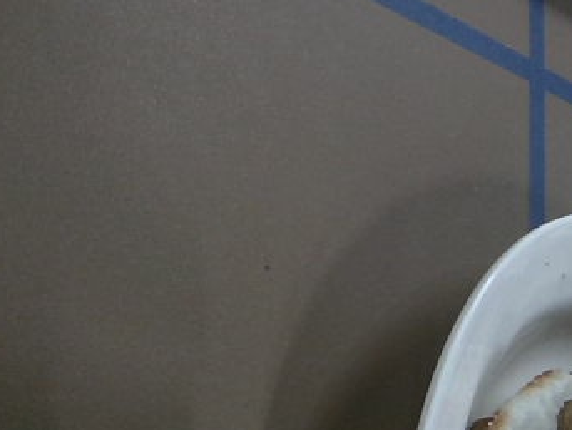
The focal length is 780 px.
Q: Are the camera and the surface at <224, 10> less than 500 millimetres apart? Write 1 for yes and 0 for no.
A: 1
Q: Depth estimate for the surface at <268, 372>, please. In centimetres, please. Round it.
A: 21
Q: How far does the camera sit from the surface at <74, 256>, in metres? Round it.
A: 0.18
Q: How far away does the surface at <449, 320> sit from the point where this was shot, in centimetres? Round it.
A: 25
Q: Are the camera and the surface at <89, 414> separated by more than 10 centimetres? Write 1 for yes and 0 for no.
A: 1
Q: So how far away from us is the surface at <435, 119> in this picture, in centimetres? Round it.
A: 27
